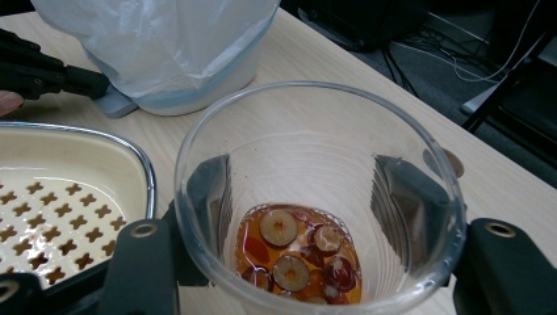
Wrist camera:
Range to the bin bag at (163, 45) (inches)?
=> 9.2
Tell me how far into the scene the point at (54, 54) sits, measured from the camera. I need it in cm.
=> 37.0
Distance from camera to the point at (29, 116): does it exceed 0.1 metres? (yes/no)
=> Yes
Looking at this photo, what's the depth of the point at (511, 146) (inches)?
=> 52.2
